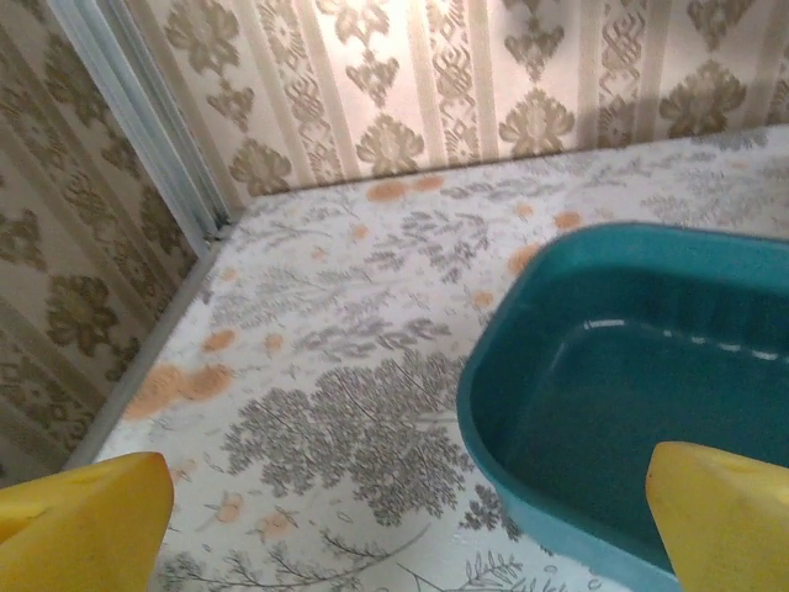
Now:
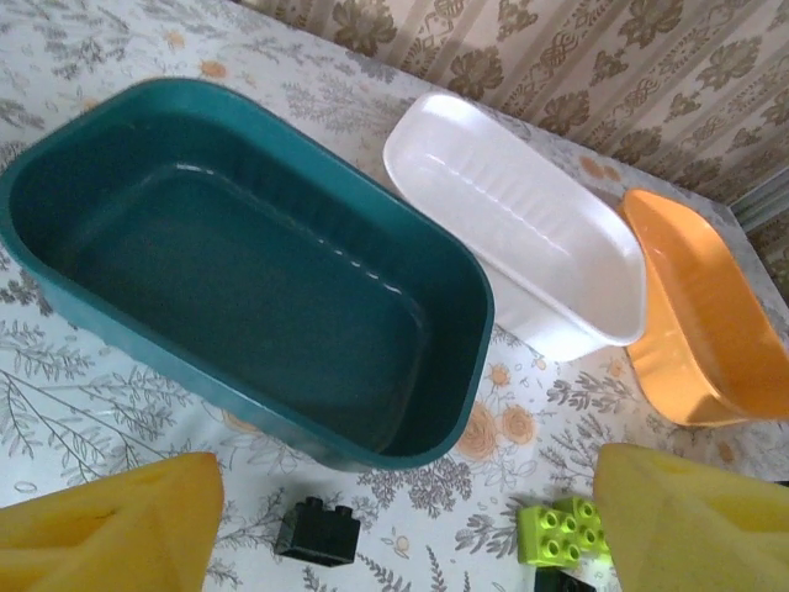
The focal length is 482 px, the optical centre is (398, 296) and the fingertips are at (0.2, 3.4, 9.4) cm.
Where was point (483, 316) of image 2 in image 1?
out of view
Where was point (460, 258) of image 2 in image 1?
out of view
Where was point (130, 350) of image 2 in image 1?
[629, 581]
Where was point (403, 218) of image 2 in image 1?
out of view
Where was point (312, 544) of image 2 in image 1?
out of view
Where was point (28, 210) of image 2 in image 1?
[483, 418]
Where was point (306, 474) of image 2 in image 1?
out of view
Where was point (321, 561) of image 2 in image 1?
out of view
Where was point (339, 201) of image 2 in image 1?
out of view
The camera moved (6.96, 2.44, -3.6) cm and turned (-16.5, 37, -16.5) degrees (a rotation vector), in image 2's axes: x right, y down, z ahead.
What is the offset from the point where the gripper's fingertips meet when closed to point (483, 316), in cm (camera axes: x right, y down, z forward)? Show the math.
In image 1: out of view, so can't triangulate
Depth ~ 29.7 cm
Right of the camera = (x - centre x) * depth / focal length = (483 - 398) * 29.7 / 482 = 5.2 cm
Down from the camera = (y - centre y) * depth / focal length = (316 - 296) * 29.7 / 482 = 1.2 cm
Offset = (right, down, depth) - fingertips = (5.2, 1.2, 29.7) - (0.2, 3.4, 9.4) = (5.0, -2.2, 20.3) cm
Would closing now pinch that exact spot? no
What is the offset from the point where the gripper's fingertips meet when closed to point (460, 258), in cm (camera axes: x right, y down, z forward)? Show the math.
In image 1: out of view, so can't triangulate
Depth ~ 31.7 cm
Right of the camera = (x - centre x) * depth / focal length = (460 - 398) * 31.7 / 482 = 4.1 cm
Down from the camera = (y - centre y) * depth / focal length = (258 - 296) * 31.7 / 482 = -2.5 cm
Offset = (right, down, depth) - fingertips = (4.1, -2.5, 31.7) - (0.2, 3.4, 9.4) = (3.9, -5.9, 22.3) cm
Would closing now pinch that exact spot? no
